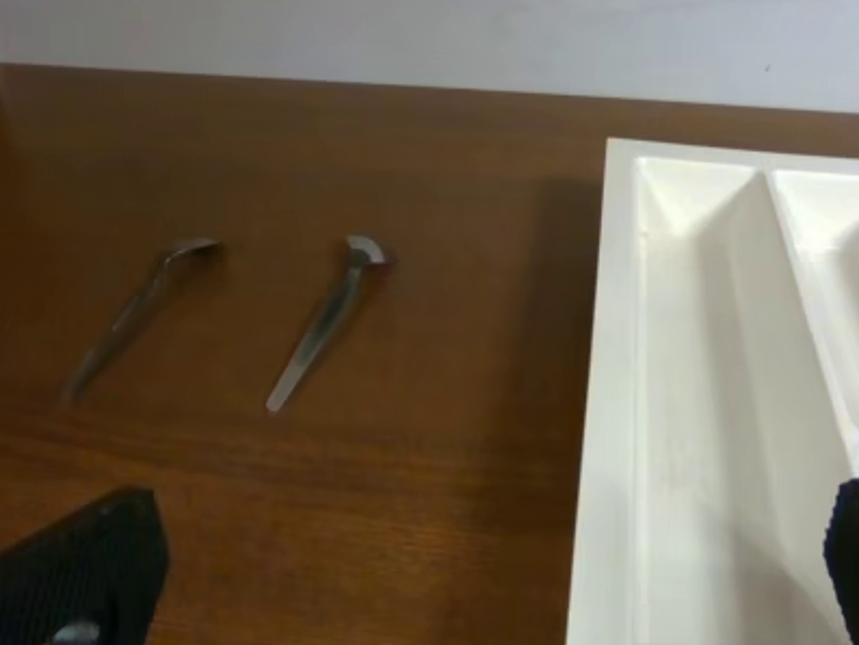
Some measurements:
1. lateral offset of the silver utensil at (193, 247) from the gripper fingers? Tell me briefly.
Close to 18.4cm left.
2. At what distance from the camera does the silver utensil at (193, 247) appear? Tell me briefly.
41.6cm from the camera.
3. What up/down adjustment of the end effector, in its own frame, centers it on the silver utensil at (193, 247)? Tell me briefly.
Move the gripper 9.8cm down.
